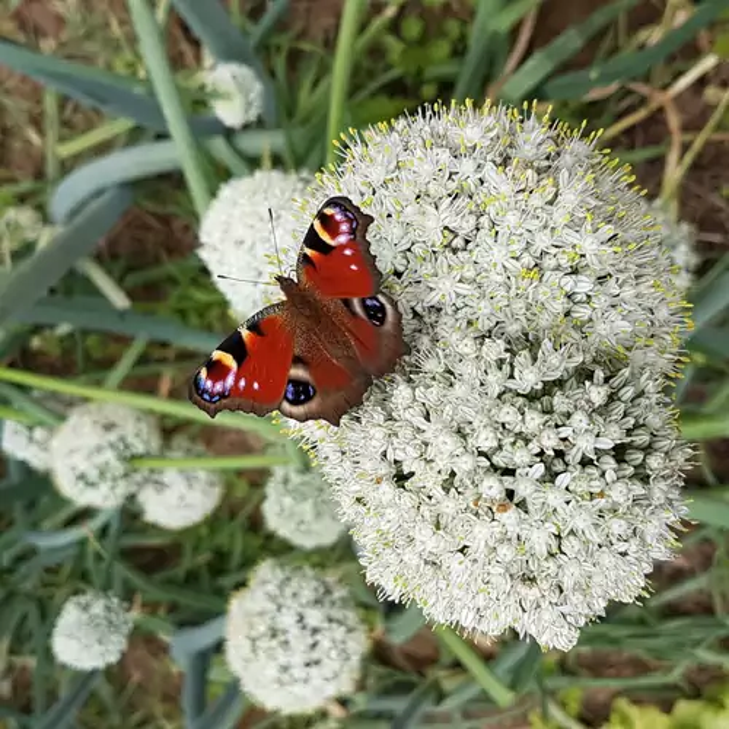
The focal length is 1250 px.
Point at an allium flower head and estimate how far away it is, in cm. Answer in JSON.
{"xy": [509, 376], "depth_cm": 29.3}
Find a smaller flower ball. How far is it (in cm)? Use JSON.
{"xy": [293, 639], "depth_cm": 40.6}
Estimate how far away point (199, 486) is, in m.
0.437
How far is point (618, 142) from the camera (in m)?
0.462
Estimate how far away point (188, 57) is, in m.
0.485
